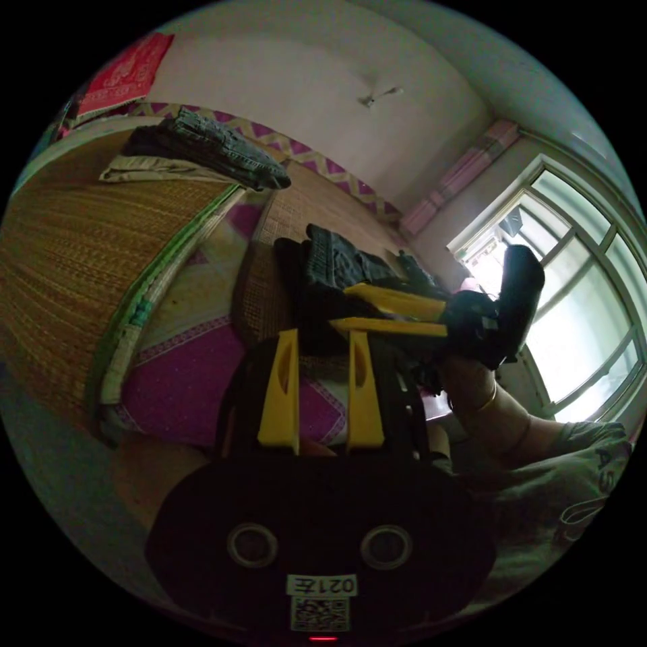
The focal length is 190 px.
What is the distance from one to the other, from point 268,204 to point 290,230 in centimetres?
12.4

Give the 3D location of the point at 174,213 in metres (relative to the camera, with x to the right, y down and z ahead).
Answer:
(-0.277, -0.207, 0.236)

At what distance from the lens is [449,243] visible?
1.746 meters

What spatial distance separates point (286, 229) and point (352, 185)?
2.094 meters

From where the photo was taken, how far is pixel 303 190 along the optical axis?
0.819 metres

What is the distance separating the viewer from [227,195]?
1.197 feet

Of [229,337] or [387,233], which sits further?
[387,233]

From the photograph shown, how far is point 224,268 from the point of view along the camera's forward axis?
0.286 metres

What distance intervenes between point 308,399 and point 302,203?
2.427ft

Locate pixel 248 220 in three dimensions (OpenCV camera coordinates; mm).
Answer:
(-200, -271, 404)

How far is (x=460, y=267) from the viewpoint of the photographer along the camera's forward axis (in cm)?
164.0

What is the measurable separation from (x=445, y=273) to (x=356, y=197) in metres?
1.395

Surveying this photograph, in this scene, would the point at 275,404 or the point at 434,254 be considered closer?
the point at 275,404

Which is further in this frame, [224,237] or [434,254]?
[434,254]

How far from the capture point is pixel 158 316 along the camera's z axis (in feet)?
0.574

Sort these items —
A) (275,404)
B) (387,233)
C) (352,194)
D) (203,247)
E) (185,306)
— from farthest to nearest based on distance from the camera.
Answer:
(352,194) > (387,233) > (203,247) > (185,306) > (275,404)

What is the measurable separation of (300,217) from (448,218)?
2.118 metres

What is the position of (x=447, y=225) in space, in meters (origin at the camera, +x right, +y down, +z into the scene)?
(1.386, -1.201, 1.755)

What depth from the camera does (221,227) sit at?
0.336m

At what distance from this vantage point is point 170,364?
0.535 feet

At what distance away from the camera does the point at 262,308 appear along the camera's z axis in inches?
10.71

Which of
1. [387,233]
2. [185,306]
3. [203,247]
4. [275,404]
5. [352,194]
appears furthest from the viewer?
[352,194]

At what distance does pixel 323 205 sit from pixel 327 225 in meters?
0.276
